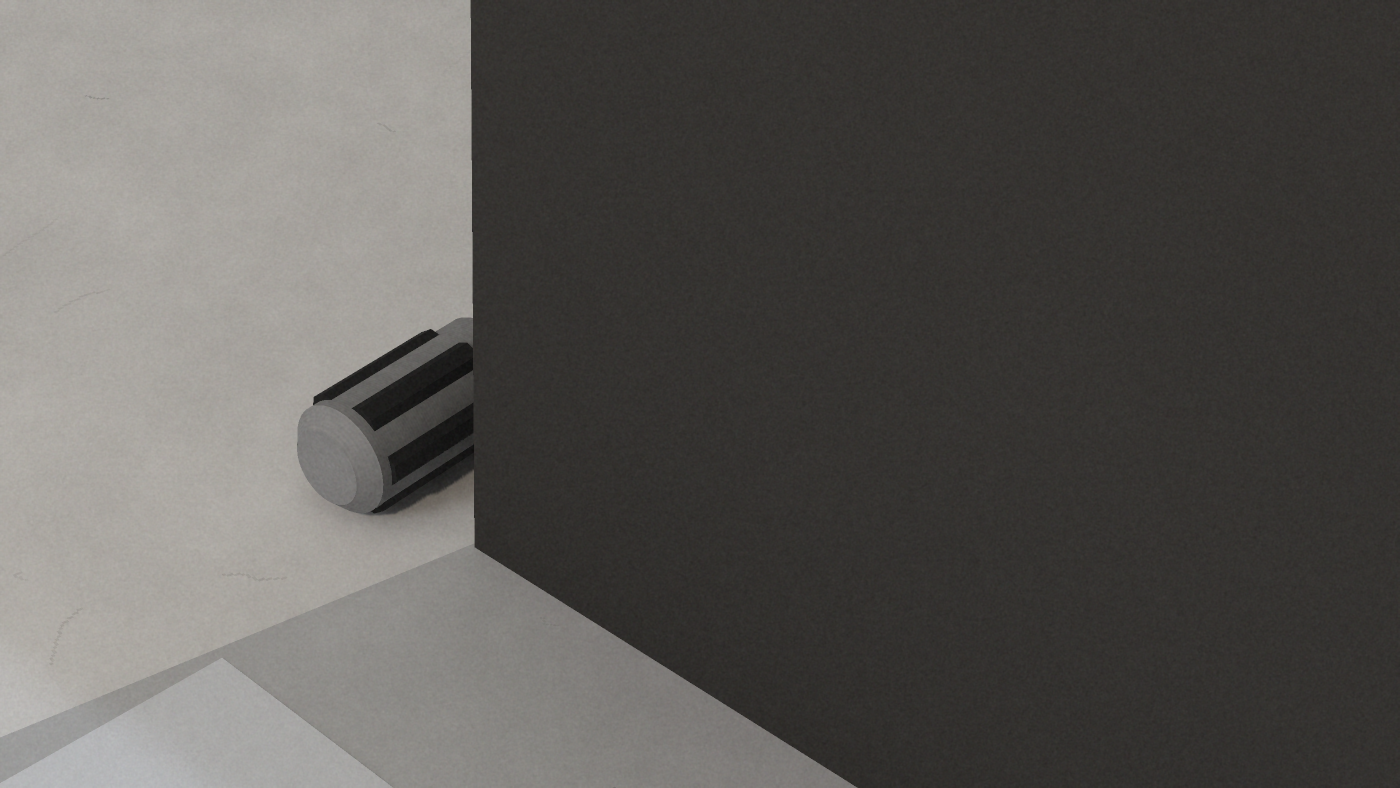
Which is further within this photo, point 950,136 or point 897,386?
point 897,386

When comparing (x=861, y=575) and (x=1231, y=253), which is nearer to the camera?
(x=1231, y=253)

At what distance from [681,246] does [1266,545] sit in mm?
96

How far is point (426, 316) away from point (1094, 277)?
0.199 m

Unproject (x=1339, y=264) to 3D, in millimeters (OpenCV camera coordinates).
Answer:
(72, -15, 342)

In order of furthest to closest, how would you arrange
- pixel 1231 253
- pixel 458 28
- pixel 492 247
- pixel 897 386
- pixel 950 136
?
1. pixel 458 28
2. pixel 492 247
3. pixel 897 386
4. pixel 950 136
5. pixel 1231 253

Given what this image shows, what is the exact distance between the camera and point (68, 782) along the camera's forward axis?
438 millimetres

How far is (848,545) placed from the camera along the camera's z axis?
422 mm

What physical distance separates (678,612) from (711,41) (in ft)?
0.322

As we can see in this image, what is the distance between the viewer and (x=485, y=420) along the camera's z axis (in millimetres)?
469

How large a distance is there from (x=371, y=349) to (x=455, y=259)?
3.2 cm

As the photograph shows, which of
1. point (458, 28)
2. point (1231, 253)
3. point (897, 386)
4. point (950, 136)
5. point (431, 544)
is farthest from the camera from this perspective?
point (458, 28)

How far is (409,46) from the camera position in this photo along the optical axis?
2.040 feet

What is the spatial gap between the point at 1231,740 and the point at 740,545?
0.084 meters

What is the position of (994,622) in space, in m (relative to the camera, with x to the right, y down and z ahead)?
(0.040, 0.031, 0.408)

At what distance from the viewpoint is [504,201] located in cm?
44.2

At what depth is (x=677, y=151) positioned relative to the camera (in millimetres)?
411

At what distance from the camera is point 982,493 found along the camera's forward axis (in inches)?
15.69

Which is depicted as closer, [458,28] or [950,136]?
[950,136]

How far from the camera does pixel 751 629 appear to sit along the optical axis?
44.5cm

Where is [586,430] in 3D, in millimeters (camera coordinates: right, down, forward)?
(-17, 5, 452)

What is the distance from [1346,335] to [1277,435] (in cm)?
1.9

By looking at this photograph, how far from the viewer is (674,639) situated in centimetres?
45.9
